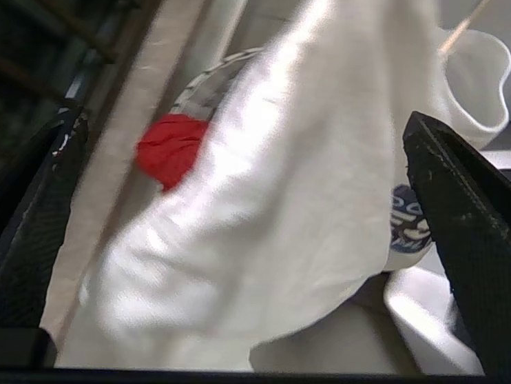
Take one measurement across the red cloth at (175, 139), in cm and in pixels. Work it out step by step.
True span ≈ 12.6 cm
Edges: (148, 175), (192, 118)
Span in the image = √((192 − 148)² + (175 − 118)²) = 72 px
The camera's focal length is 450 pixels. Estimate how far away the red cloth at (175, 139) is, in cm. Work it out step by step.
Depth = focal length × true span / span in the image = 450 × 12.6 / 72 = 78.8 cm
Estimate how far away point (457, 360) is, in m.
0.613
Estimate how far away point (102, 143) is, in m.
0.940
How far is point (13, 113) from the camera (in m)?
0.801
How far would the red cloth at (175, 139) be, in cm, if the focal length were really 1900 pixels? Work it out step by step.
Depth = focal length × true span / span in the image = 1900 × 12.6 / 72 = 332.5 cm
